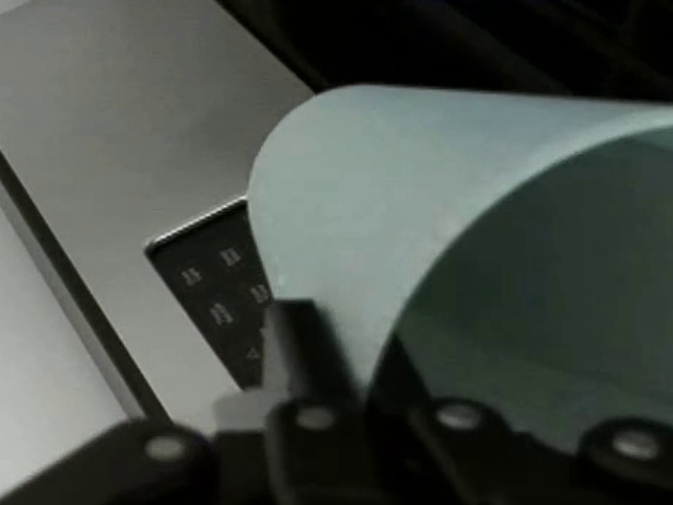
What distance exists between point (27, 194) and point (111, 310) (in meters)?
0.092

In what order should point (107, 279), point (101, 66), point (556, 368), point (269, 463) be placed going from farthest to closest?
point (101, 66) → point (107, 279) → point (556, 368) → point (269, 463)

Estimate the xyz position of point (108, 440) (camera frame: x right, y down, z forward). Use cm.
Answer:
(-2.6, 2.1, 11.9)

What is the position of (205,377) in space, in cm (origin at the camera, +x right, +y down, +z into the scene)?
(-5.4, 5.2, 44.0)

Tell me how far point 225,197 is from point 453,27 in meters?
0.181

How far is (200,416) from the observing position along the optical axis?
426 millimetres

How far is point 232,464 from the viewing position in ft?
0.414

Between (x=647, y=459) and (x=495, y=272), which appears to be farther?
(x=495, y=272)

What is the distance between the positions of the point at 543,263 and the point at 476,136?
0.068 m

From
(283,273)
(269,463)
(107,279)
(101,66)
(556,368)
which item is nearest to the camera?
(269,463)

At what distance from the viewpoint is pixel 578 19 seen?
539 millimetres

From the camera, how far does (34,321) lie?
0.563 meters

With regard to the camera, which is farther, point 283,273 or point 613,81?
point 613,81

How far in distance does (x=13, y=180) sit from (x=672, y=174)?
0.389 m

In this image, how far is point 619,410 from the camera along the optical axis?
0.705 ft

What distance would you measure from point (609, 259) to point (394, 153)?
0.058 m

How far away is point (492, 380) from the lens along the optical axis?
23.4 centimetres

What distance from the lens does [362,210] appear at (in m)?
0.176

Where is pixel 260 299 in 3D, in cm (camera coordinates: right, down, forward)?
(-3.4, 2.1, 46.7)

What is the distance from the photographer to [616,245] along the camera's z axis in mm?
218

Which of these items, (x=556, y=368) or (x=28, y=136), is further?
(x=28, y=136)

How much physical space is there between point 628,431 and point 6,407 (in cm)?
44.8

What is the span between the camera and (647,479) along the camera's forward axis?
0.122 meters
